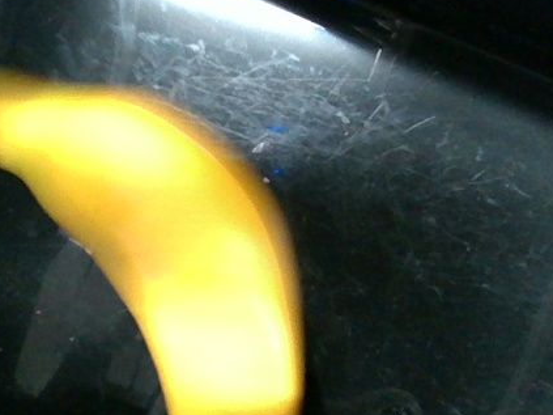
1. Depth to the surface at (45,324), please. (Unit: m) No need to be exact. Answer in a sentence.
Seen from the camera, the surface at (45,324) lies at a depth of 0.15 metres.
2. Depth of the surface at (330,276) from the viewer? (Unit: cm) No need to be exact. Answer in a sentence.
From the viewpoint of this photo, the surface at (330,276) is 15 centimetres away.
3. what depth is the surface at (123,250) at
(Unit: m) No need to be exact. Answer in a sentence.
In camera coordinates, the surface at (123,250) has a depth of 0.12 metres.
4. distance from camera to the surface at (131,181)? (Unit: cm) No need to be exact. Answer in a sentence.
The surface at (131,181) has a depth from the camera of 12 centimetres.
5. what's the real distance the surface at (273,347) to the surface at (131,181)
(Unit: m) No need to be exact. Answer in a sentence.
In the real scene, the surface at (273,347) and the surface at (131,181) are separated by 0.05 metres, point to point.
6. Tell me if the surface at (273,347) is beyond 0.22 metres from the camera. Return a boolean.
false
